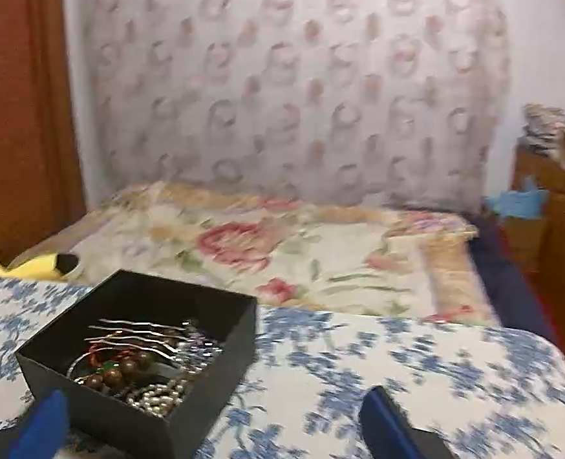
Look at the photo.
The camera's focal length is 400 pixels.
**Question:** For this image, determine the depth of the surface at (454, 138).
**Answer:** Around 1.93 metres.

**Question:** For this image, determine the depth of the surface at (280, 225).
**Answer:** Around 1.29 metres.

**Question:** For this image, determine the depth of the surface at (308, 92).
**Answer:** Around 1.98 metres.

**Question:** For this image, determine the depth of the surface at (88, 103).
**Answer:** Around 2.07 metres.

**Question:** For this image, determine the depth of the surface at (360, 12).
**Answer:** Around 1.79 metres.

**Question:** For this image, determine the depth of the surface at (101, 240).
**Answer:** Around 1.08 metres.

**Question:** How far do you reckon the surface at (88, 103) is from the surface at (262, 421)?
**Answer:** It comes to 2.31 metres.

